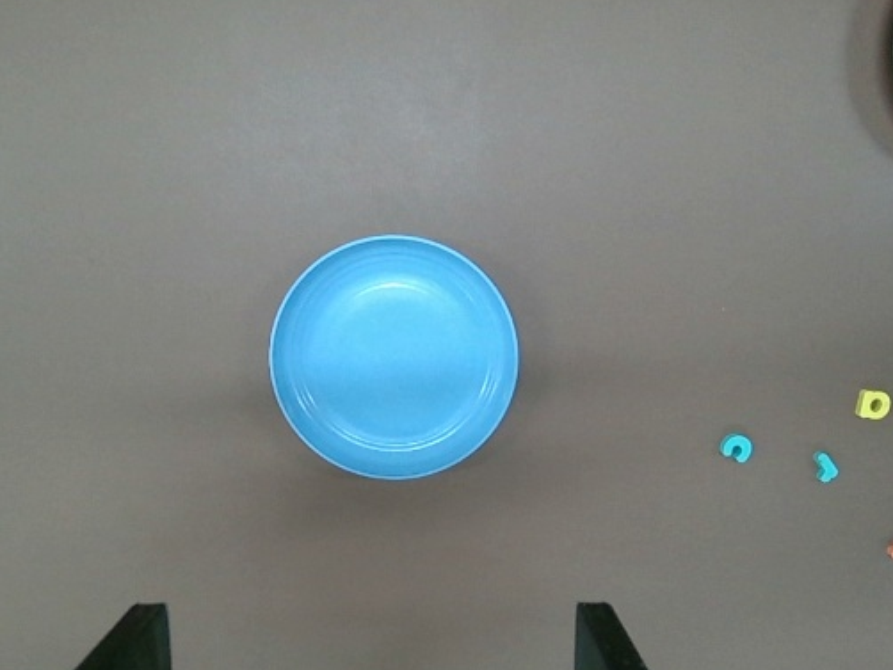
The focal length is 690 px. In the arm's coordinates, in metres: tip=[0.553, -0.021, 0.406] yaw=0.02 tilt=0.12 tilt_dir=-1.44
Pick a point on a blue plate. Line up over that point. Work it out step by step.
Blue plate: at (395, 349)
Going straight down, the gripper lands at: (399, 333)
Gap right in the picture ≈ -0.003 m
Gap up in the picture ≈ -0.013 m
Picture right, in the arm's axes = (cos(yaw), sin(yaw)) = (cos(0.02), sin(0.02)) = (1.000, 0.020)
Picture up, in the arm's axes = (-sin(yaw), cos(yaw)) = (-0.020, 1.000)
Move = gap right × picture right + gap up × picture up = -0.003 × (1.000, 0.020) + (-0.013) × (-0.020, 1.000) = (-0.003, -0.013) m
Goal = tip + move = (0.553, -0.021) + (-0.003, -0.013) = (0.550, -0.034) m
Length of the move = √((-0.003)² + (-0.013)²) = 0.013 m
Lined up to begin with (within 0.02 m)? 0.013 < 0.02, so yes
